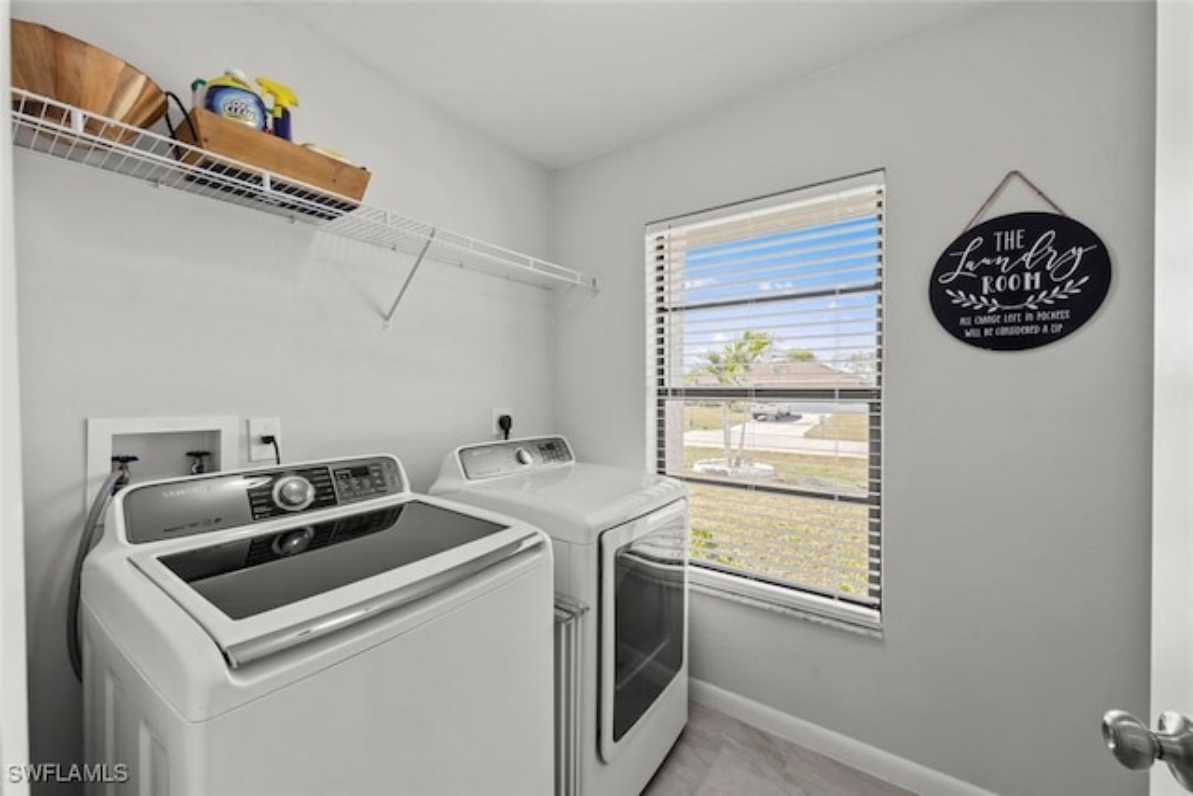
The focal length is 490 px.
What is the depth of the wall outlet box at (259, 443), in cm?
144.6
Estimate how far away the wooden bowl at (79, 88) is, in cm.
98.8
